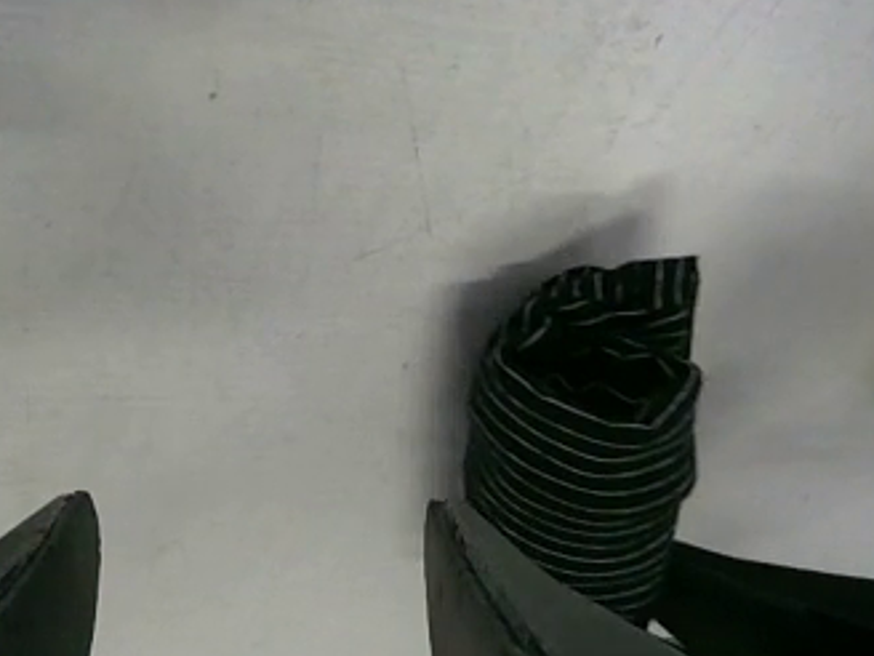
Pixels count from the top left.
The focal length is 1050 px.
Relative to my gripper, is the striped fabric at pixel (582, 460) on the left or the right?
right

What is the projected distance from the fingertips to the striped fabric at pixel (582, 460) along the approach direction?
6.3 centimeters

